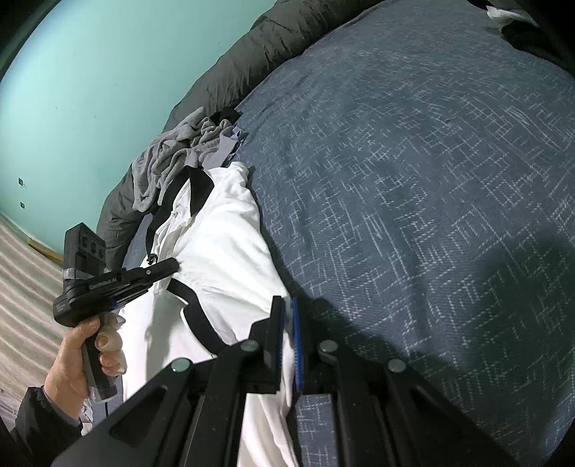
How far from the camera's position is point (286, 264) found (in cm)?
15.8

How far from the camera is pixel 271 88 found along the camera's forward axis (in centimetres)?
44.3

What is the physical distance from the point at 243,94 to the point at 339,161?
0.56 m

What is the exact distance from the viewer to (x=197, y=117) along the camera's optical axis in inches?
18.13

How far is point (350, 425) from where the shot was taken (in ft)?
0.13

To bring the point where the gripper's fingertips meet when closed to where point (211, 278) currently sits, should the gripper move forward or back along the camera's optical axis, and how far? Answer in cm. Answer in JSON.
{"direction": "forward", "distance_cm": 5.5}

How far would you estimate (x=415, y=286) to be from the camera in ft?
0.30

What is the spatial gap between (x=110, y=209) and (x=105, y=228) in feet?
0.31

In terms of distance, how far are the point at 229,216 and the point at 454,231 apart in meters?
0.19

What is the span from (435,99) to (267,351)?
0.21m

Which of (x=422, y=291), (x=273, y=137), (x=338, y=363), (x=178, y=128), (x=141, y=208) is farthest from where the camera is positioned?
(x=141, y=208)

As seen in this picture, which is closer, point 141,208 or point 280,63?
point 280,63

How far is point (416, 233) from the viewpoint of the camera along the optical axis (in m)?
0.10

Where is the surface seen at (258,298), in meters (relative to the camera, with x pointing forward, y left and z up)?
(0.140, 0.018, -0.035)

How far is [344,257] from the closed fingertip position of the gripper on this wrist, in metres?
0.04

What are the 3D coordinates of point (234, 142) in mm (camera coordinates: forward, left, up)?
(353, 92, 179)

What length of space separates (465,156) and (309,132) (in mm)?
165

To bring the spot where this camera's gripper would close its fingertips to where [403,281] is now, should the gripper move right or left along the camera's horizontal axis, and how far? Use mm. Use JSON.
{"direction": "right", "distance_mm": 57}

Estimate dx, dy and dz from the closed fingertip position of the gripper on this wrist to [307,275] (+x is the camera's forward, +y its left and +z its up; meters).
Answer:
(0.013, -0.013, 0.017)

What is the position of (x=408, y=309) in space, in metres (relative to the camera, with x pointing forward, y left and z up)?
(0.090, -0.057, -0.031)

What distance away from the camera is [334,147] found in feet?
0.59

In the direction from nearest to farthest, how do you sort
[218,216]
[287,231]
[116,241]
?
[287,231], [218,216], [116,241]

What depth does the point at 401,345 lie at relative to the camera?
3.29 inches

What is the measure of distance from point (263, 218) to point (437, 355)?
0.579 feet

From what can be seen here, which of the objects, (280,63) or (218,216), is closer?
(218,216)

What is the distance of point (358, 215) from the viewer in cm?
13.5
